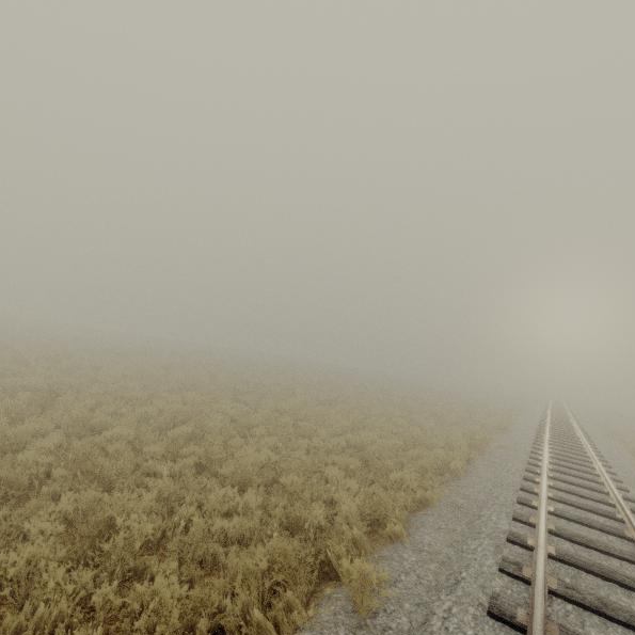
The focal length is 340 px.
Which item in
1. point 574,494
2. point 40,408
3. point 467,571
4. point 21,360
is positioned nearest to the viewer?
point 467,571

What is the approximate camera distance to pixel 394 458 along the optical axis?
10.2 m

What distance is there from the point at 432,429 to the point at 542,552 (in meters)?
11.8

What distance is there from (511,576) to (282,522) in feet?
11.7

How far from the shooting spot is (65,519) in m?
5.54

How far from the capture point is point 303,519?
608 centimetres

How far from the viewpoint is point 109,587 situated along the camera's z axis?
3.84 meters

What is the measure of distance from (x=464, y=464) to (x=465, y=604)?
6.42 meters

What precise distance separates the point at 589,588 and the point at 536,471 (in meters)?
6.08

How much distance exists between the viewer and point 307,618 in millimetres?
3673

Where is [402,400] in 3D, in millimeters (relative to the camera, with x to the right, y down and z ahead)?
(6022, 6032, 23664)

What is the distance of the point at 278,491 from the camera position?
7.34 m

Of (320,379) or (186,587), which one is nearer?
(186,587)

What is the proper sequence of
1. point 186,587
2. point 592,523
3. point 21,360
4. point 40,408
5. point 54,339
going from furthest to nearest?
point 54,339, point 21,360, point 40,408, point 592,523, point 186,587

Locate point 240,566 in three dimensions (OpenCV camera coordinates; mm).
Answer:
(-950, 3130, 4193)

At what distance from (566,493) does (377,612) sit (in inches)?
292

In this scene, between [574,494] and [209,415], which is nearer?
[574,494]

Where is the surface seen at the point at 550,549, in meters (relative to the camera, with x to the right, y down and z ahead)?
(3.75, 3.77, 5.32)

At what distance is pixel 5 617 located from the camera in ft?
12.0

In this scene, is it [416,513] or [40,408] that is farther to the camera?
[40,408]

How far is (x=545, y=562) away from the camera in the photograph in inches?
192

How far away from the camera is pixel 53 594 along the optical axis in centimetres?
369

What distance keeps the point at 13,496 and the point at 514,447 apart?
15.6m
